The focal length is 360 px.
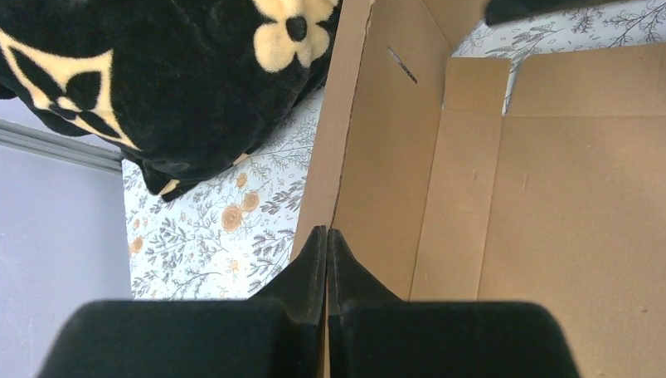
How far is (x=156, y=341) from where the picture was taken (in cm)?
3.2

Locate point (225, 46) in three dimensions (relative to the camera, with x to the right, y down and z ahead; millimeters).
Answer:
(-100, -131, 330)

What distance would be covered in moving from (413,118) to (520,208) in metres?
0.126

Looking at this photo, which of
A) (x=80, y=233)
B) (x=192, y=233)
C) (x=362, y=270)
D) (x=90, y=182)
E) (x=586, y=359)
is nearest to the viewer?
(x=362, y=270)

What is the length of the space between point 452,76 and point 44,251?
0.640m

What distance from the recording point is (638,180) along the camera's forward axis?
27.7 centimetres

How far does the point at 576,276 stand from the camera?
28.5 centimetres

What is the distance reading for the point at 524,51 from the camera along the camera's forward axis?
347 mm

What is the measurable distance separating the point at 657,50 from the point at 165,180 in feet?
1.901

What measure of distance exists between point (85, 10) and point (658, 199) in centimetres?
49.9

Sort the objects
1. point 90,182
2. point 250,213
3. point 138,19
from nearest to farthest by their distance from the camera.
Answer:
point 138,19 < point 250,213 < point 90,182

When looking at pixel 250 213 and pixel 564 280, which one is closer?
pixel 564 280

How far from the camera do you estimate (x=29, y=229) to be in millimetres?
552

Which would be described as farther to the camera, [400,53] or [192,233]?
[192,233]

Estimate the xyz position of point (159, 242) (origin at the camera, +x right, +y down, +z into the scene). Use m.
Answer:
(-0.279, 0.086, 0.574)

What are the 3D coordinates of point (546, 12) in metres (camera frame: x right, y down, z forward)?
(0.087, -0.071, 0.143)

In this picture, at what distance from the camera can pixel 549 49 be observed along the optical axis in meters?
0.335

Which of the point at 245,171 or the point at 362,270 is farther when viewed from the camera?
the point at 245,171

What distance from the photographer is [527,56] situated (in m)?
0.344

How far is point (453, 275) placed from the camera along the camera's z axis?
0.332 meters

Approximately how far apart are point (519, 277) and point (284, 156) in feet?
1.013

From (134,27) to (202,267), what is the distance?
1.056 feet

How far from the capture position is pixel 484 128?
1.129 feet
